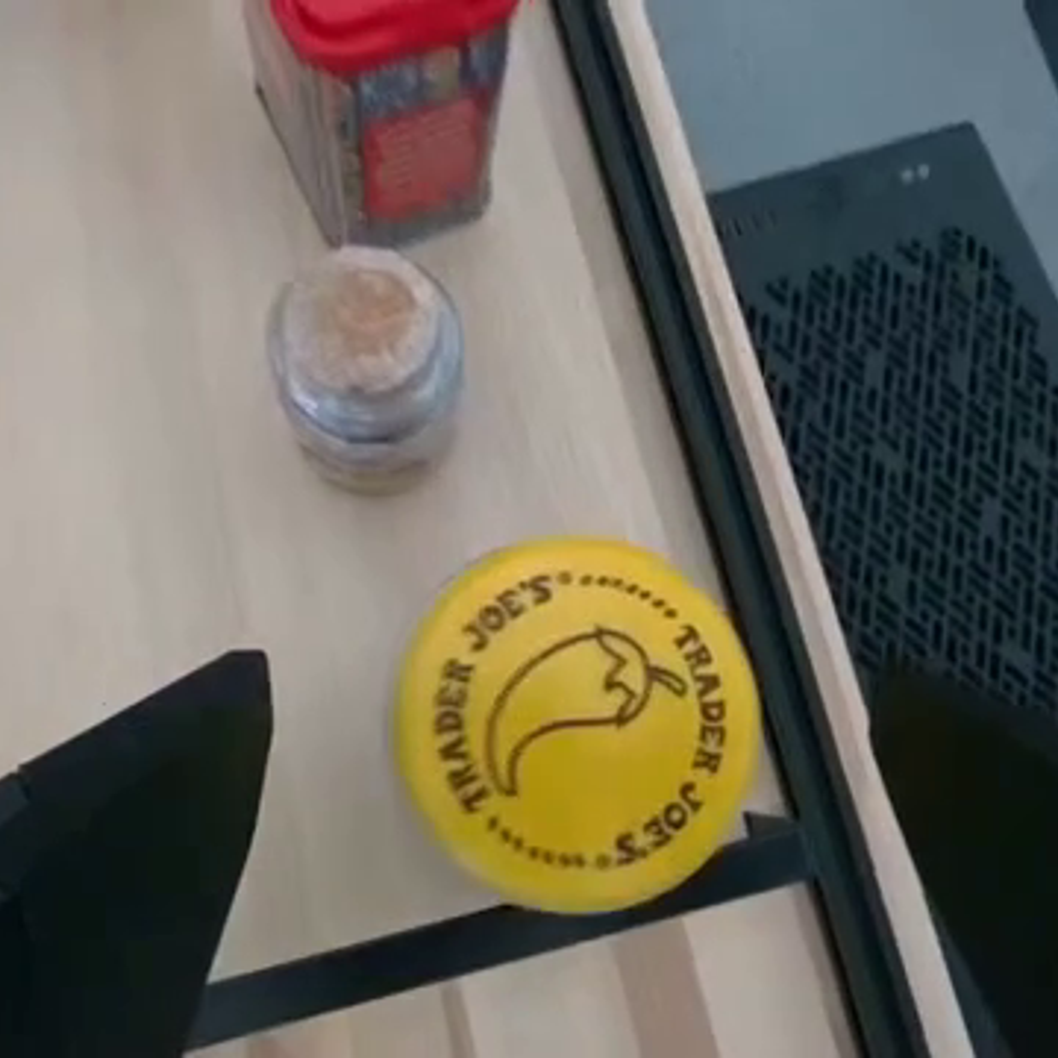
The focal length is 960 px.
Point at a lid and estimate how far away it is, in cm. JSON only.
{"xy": [577, 689], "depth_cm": 12.2}
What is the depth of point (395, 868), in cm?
22.0
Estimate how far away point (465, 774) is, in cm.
12.0
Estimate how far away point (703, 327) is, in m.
0.392
